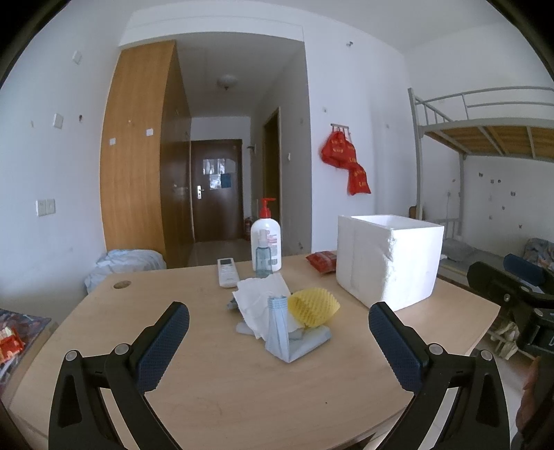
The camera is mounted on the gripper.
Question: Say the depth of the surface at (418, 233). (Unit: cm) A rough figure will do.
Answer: 31

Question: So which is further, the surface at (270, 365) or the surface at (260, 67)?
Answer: surface at (260, 67)

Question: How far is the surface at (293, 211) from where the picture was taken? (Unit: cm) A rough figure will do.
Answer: 218

